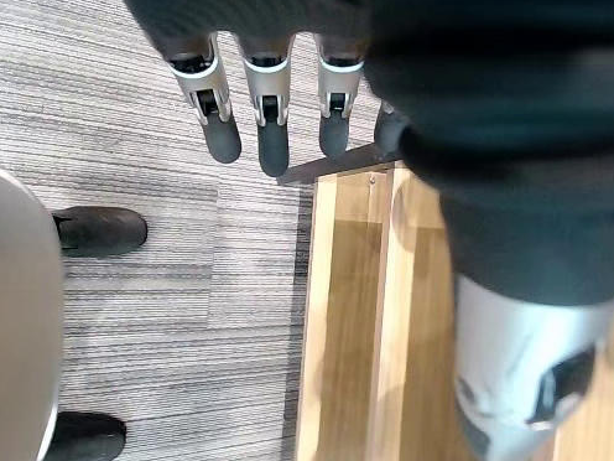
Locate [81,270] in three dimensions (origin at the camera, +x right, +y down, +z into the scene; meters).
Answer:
(-0.302, 0.053, 0.481)

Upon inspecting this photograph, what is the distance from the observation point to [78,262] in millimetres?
481

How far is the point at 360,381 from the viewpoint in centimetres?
55.8

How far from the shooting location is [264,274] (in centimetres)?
59.5

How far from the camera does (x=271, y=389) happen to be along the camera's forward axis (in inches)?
24.16

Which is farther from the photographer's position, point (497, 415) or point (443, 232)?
point (443, 232)

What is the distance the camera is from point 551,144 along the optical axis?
0.047 metres

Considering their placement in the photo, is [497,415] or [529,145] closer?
[529,145]

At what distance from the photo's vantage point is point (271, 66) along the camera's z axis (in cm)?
11.0

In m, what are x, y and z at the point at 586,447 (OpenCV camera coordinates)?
(0.158, 0.123, 0.221)

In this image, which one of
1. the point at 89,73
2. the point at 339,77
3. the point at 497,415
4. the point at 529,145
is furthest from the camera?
the point at 89,73

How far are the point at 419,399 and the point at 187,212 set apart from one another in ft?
1.249

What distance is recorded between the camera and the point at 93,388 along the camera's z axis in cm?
49.8

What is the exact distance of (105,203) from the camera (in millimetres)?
488

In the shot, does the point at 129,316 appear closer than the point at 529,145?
No

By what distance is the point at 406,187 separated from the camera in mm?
366

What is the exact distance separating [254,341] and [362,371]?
0.172 m

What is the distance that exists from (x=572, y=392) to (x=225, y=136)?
0.139 meters

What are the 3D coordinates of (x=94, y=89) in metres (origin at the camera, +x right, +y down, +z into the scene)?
(-0.281, -0.186, 0.473)

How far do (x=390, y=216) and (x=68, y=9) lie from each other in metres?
0.479

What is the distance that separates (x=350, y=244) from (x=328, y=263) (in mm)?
43

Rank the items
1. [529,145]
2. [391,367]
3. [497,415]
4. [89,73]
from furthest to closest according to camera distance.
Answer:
[89,73]
[391,367]
[497,415]
[529,145]

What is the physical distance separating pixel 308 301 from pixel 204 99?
0.424m
